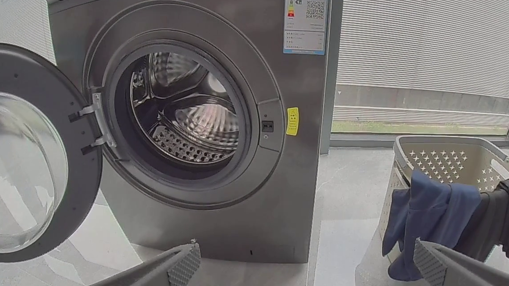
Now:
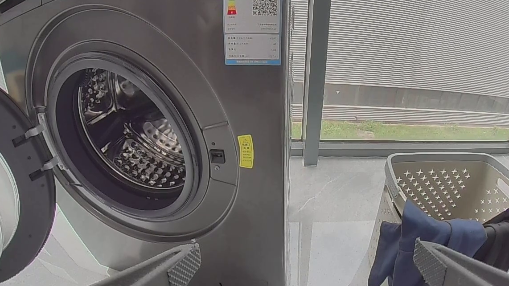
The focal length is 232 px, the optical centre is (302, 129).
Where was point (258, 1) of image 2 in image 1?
[310, 8]
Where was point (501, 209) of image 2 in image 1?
[495, 185]
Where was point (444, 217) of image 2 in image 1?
hidden
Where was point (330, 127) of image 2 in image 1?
[339, 120]
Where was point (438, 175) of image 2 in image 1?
[439, 155]
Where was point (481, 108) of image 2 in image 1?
[478, 104]
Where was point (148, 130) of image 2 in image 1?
[182, 116]
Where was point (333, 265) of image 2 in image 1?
[348, 238]
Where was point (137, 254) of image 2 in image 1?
[169, 229]
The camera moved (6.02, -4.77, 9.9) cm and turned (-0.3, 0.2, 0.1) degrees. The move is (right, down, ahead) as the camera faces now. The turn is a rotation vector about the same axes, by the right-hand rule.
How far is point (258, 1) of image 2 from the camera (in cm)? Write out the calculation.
Match in image 1: (310, 8)
Lens distortion: too large to triangulate
Estimated depth: about 23.6 cm
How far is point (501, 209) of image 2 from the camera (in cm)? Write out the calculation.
Match in image 1: (495, 185)
Lens distortion: too large to triangulate
Estimated depth: about 52.0 cm
